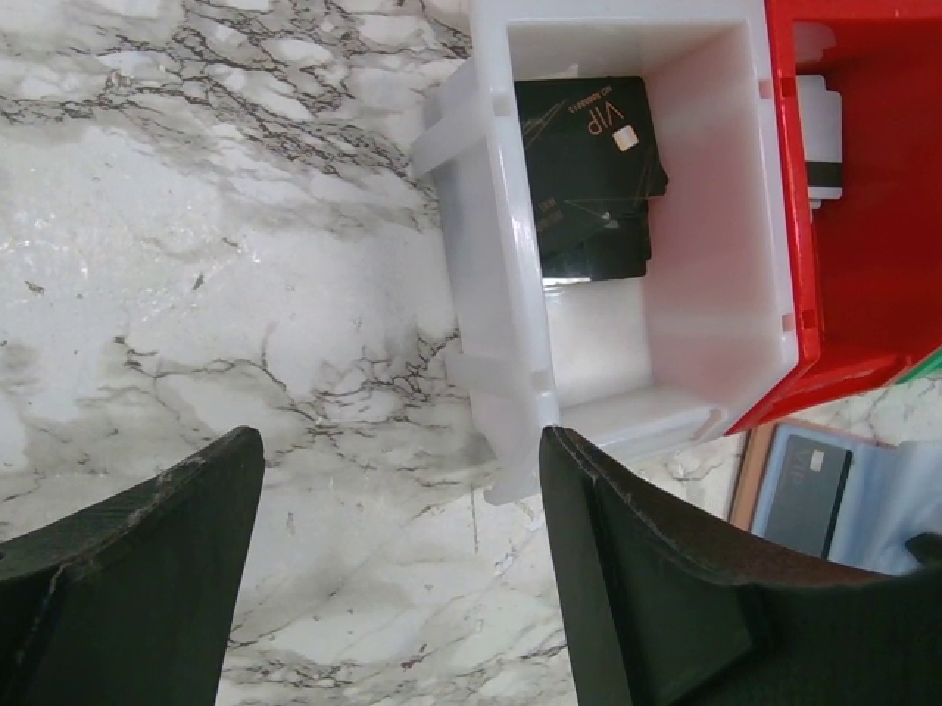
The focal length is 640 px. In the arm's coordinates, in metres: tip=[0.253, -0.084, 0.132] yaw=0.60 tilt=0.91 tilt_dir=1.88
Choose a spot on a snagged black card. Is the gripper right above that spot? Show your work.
Snagged black card: pixel (586, 121)
Going straight down, the gripper lands at: (312, 401)
Error right in the picture ≈ 0.109 m
Error up in the picture ≈ 0.118 m
Picture right, in the arm's axes = (cos(yaw), sin(yaw)) = (cos(0.60), sin(0.60)) = (0.825, 0.565)
Picture up, in the arm's axes = (-sin(yaw), cos(yaw)) = (-0.565, 0.825)
Move = error right * picture right + error up * picture up = 0.109 * (0.825, 0.565) + 0.118 * (-0.565, 0.825) = (0.023, 0.159) m
New position = tip + move = (0.253, -0.084) + (0.023, 0.159) = (0.276, 0.075) m
Distance to move = sqrt(0.023^2 + 0.159^2) = 0.161 m
Lined up (within 0.02 m)? 0.161 >= 0.02, so no
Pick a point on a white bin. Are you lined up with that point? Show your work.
White bin: pixel (638, 361)
Going straight down, the gripper lands at: (312, 401)
Error right in the picture ≈ 0.159 m
Error up in the picture ≈ 0.016 m
Picture right, in the arm's axes = (cos(yaw), sin(yaw)) = (cos(0.60), sin(0.60)) = (0.825, 0.565)
Picture up, in the arm's axes = (-sin(yaw), cos(yaw)) = (-0.565, 0.825)
Move = error right * picture right + error up * picture up = 0.159 * (0.825, 0.565) + 0.016 * (-0.565, 0.825) = (0.122, 0.103) m
New position = tip + move = (0.253, -0.084) + (0.122, 0.103) = (0.375, 0.019) m
Distance to move = sqrt(0.122^2 + 0.103^2) = 0.160 m
Lined up (within 0.02 m)? 0.160 >= 0.02, so no
